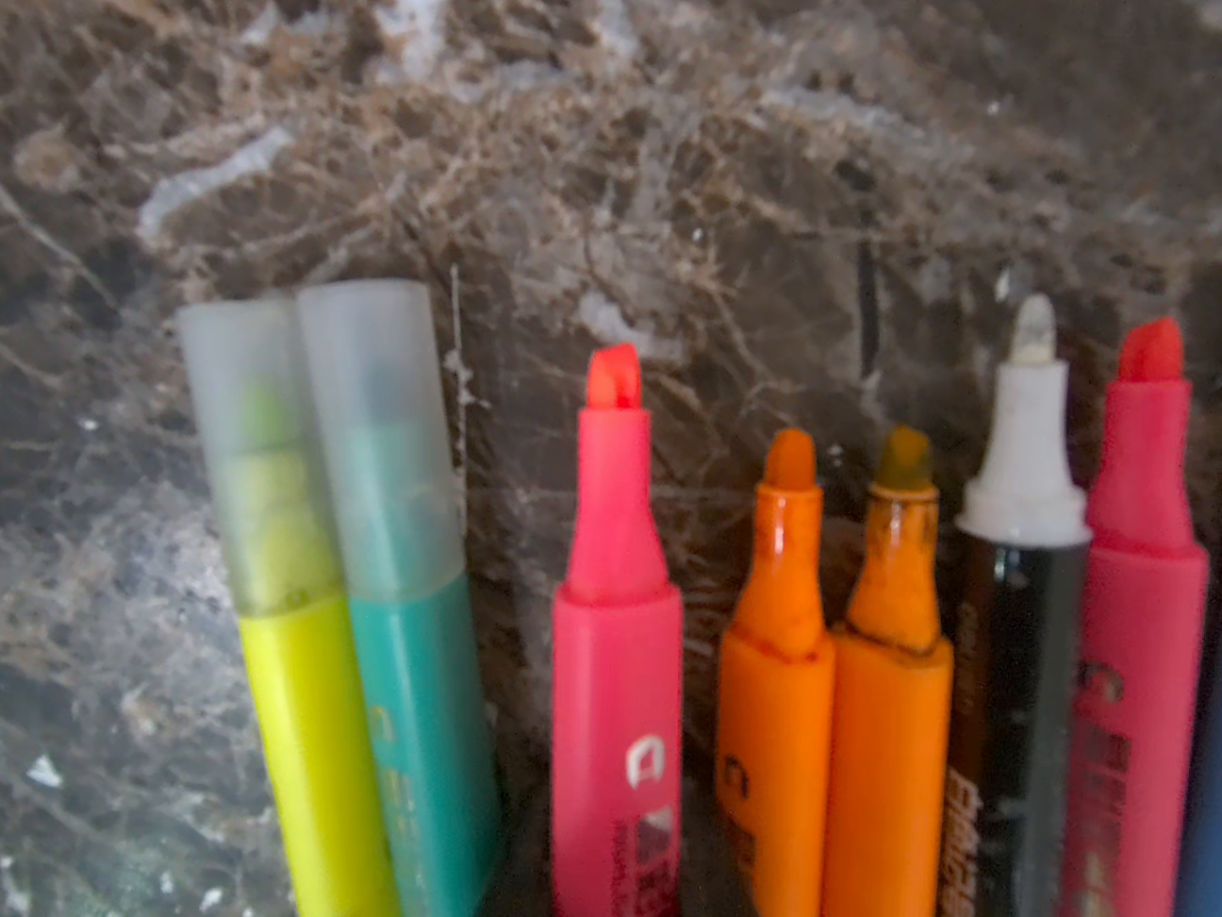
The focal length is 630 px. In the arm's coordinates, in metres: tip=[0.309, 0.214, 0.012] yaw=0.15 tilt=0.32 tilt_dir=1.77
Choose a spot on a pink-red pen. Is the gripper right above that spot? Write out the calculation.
Pink-red pen: pixel (615, 678)
Going straight down, the gripper lands at: (618, 817)
Gap right in the picture ≈ 0.000 m
Gap up in the picture ≈ 0.032 m
Picture right, in the arm's axes = (cos(yaw), sin(yaw)) = (cos(0.15), sin(0.15)) = (0.989, 0.149)
Picture up, in the arm's axes = (-sin(yaw), cos(yaw)) = (-0.149, 0.989)
Move = gap right * picture right + gap up * picture up = 0.000 * (0.989, 0.149) + 0.032 * (-0.149, 0.989) = (-0.005, 0.032) m
New position = tip + move = (0.309, 0.214) + (-0.005, 0.032) = (0.304, 0.246) m
Length of the move = sqrt((-0.005)^2 + 0.032^2) = 0.032 m
Lined up (within 0.02 m)? 0.032 >= 0.02, so no
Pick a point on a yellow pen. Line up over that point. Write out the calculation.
Yellow pen: pixel (299, 726)
Going straight down, the gripper lands at: (618, 817)
Gap right in the picture ≈ -0.040 m
Gap up in the picture ≈ 0.021 m
Picture right, in the arm's axes = (cos(yaw), sin(yaw)) = (cos(0.15), sin(0.15)) = (0.989, 0.149)
Picture up, in the arm's axes = (-sin(yaw), cos(yaw)) = (-0.149, 0.989)
Move = gap right * picture right + gap up * picture up = -0.040 * (0.989, 0.149) + 0.021 * (-0.149, 0.989) = (-0.043, 0.015) m
New position = tip + move = (0.309, 0.214) + (-0.043, 0.015) = (0.266, 0.229) m
Length of the move = sqrt((-0.043)^2 + 0.015^2) = 0.046 m
Lined up before the move (within 0.02 m)? 0.046 >= 0.02, so no
